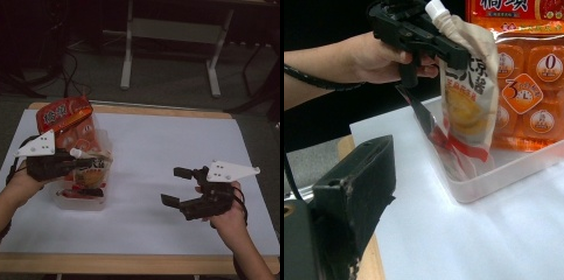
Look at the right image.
**Question:** Depth check: is point (x=362, y=49) in front of the spouted pouch located at (x=468, y=92) from the camera's point of view?
A. Yes
B. No
**Answer:** B.

**Question:** How far does the camera sit from point (x=335, y=14)?
A. 58.3 cm
B. 91.3 cm
C. 143.1 cm
D. 37.2 cm
**Answer:** B.

**Question:** Camera-to-point (x=499, y=179) range?
A. 32.2 cm
B. 63.4 cm
**Answer:** A.

**Question:** In this picture, how far from the camera is point (x=516, y=49)?
A. 34.6 cm
B. 49.4 cm
**Answer:** A.

